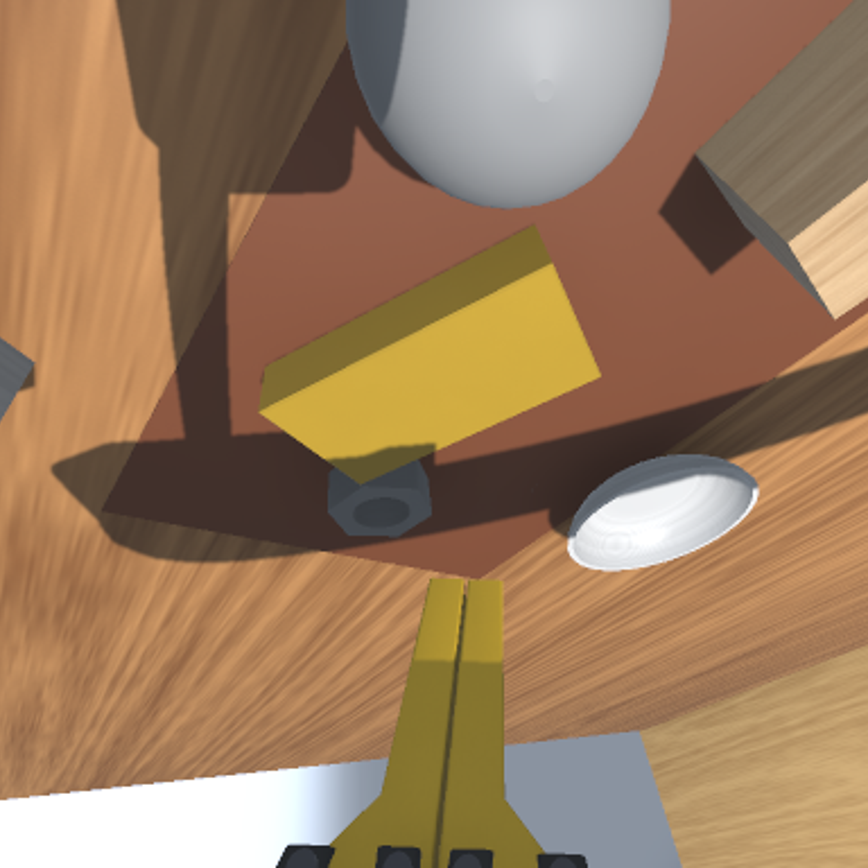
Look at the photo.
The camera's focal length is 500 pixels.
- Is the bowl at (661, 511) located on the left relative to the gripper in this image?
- no
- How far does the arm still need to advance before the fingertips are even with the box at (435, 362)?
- approx. 6 centimetres
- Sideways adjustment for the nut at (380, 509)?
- left 5 centimetres
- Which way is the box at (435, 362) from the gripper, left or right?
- left
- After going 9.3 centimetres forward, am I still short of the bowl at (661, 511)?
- yes
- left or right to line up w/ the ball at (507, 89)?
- right
